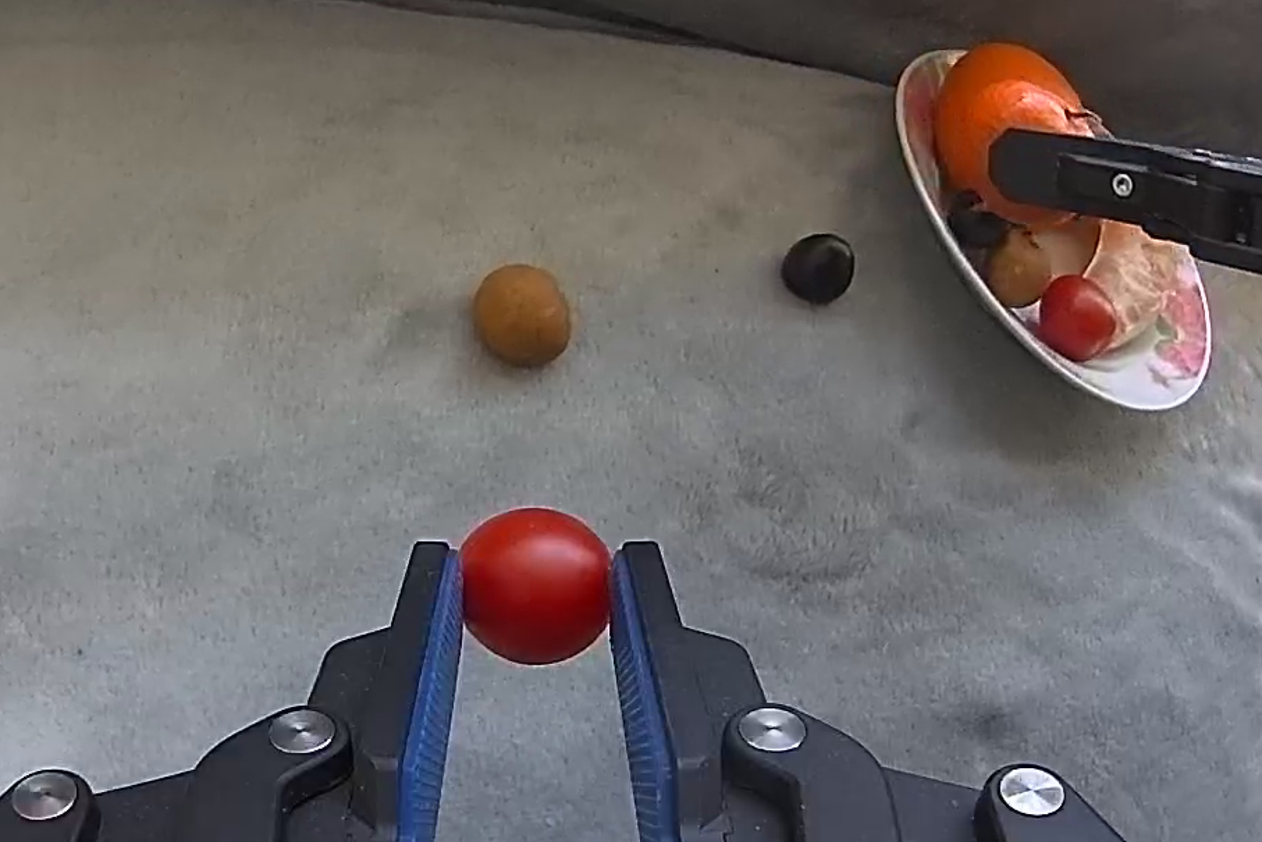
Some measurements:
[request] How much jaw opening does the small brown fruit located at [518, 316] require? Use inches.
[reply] About 1.1 in
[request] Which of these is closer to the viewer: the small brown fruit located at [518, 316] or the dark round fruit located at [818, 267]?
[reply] The small brown fruit
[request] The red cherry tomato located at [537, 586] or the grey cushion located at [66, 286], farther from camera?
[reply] The grey cushion
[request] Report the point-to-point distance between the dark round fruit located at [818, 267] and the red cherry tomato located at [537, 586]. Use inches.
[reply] About 7.3 in
